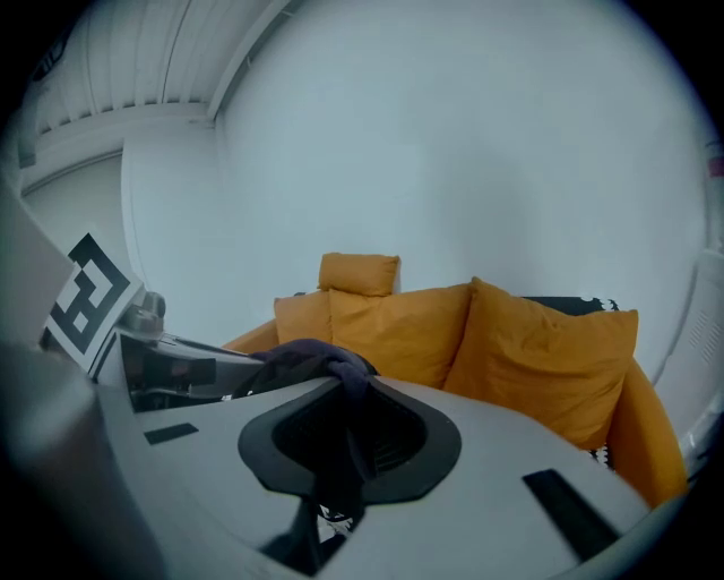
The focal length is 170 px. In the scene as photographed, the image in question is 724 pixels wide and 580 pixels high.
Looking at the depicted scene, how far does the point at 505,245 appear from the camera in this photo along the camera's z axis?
40.1 cm

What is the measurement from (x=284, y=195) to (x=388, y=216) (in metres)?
0.68

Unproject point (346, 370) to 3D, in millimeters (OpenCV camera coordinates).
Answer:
(-8, 49, 100)

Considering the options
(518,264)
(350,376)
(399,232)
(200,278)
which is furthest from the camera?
(200,278)

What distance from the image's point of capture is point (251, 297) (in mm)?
1541

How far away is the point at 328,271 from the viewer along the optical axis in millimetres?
695

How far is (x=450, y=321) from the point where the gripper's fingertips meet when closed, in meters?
0.39

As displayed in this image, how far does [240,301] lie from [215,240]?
0.64 metres

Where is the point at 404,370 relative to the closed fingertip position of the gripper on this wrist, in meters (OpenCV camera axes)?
(0.141, 0.188, 0.375)

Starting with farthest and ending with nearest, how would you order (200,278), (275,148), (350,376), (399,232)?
1. (200,278)
2. (275,148)
3. (399,232)
4. (350,376)

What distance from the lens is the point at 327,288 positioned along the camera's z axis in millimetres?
708

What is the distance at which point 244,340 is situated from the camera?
2.754 feet

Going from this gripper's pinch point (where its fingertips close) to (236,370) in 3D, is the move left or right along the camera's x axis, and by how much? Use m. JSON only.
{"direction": "left", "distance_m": 0.082}

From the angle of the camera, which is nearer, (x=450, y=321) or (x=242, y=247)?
(x=450, y=321)

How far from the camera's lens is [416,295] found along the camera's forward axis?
484 mm

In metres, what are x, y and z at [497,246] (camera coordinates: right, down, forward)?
(0.404, -0.132, 0.416)

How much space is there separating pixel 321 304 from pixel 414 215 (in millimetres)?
516

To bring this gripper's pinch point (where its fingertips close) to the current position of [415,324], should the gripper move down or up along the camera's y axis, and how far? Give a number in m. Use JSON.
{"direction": "down", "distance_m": 0.039}

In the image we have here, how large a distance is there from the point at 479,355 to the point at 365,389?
0.36m

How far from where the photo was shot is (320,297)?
75.9 cm

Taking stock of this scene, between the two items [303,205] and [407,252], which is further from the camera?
[303,205]

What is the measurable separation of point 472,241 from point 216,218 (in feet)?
6.54

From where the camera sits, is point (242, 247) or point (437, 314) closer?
point (437, 314)

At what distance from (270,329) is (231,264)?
993 mm

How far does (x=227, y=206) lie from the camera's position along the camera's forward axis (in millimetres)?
1442

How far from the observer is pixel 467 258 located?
48.1 cm

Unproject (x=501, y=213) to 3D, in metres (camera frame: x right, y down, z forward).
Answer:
(0.403, -0.221, 0.380)
